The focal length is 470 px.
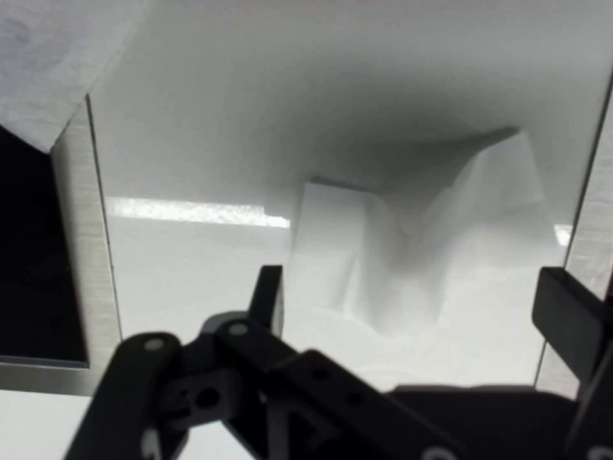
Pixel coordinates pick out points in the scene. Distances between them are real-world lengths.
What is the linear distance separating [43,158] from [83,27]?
2.10 inches

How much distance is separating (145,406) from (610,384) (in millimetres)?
87

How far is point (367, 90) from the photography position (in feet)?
0.539

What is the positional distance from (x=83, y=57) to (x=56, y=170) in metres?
0.046

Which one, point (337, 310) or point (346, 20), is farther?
point (337, 310)

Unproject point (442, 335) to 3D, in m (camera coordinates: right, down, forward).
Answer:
(0.057, 0.045, 0.196)

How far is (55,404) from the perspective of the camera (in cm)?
23.3

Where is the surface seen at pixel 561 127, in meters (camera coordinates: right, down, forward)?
(0.089, -0.036, 0.161)

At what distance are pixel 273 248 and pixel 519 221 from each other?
9.5 centimetres

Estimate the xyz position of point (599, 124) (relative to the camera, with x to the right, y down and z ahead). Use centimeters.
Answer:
(10.2, -3.6, 16.0)

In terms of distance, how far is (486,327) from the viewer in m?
0.192

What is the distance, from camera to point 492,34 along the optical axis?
0.504 feet

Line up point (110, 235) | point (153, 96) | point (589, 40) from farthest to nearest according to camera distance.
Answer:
point (110, 235)
point (153, 96)
point (589, 40)

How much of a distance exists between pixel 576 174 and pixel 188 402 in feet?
0.491

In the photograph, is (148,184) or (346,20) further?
(148,184)

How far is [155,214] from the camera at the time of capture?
0.624 ft

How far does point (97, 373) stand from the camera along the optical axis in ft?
0.730

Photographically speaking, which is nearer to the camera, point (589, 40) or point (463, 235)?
point (589, 40)

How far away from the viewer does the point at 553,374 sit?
0.642 feet

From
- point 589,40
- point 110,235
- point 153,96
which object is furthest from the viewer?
point 110,235

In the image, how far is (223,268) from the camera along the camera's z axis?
196 millimetres

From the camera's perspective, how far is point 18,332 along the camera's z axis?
0.219 metres

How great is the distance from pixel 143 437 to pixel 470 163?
138mm
